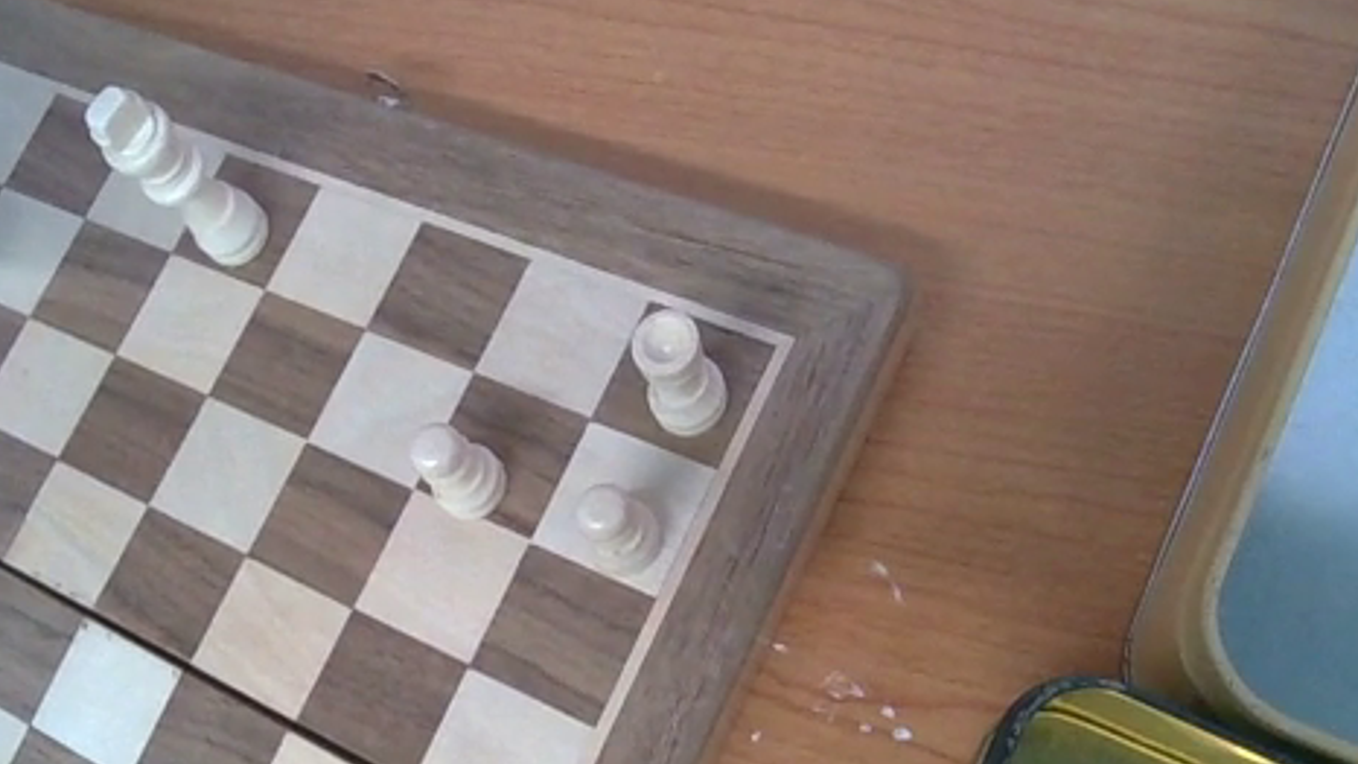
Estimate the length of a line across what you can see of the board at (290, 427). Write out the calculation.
Real size ≈ 14.1 cm
Edge pixels: (181, 659), (434, 124)
Apparent size = √((434 − 181)² + (659 − 124)²) = 592 px
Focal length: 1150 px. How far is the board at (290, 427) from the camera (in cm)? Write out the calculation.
Depth = focal length × real size ÷ apparent size = 1150 × 14.1 ÷ 592 = 27.4 cm
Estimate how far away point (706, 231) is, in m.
0.254
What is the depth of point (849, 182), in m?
0.276
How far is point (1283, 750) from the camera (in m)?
0.186
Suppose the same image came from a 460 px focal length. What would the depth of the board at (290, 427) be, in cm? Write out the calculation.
Depth = focal length × real size ÷ apparent size = 460 × 14.1 ÷ 592 = 11.0 cm
